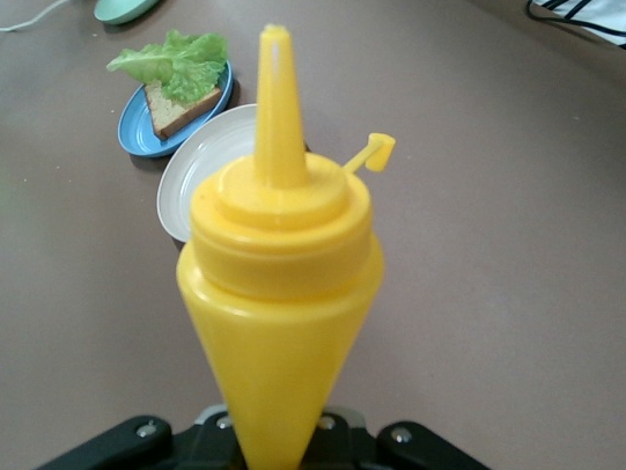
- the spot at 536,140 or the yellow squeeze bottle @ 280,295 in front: the yellow squeeze bottle @ 280,295
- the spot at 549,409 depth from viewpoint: 304 millimetres
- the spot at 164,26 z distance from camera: 839 millimetres
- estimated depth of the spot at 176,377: 445 millimetres
